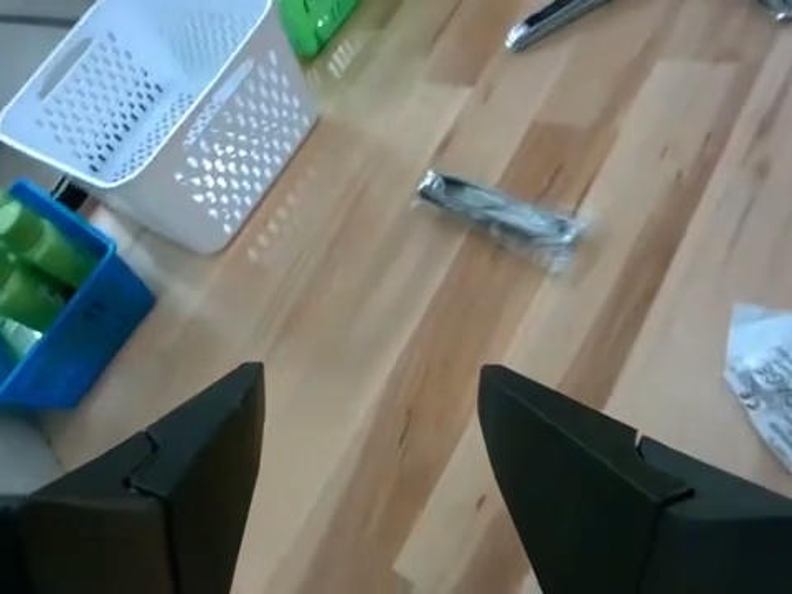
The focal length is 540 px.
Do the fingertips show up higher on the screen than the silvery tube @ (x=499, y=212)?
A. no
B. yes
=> A. no
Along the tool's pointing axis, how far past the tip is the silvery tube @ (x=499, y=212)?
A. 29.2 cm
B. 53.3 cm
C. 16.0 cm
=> C. 16.0 cm
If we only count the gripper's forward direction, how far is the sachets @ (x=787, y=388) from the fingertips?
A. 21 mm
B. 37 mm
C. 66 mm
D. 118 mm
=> C. 66 mm
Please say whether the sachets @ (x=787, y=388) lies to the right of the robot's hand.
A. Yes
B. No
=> A. Yes
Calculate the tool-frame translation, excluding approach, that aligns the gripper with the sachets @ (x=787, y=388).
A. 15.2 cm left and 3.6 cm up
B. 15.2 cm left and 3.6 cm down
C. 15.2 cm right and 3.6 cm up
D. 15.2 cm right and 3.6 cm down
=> D. 15.2 cm right and 3.6 cm down
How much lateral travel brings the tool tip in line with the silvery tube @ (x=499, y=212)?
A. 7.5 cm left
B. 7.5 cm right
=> B. 7.5 cm right
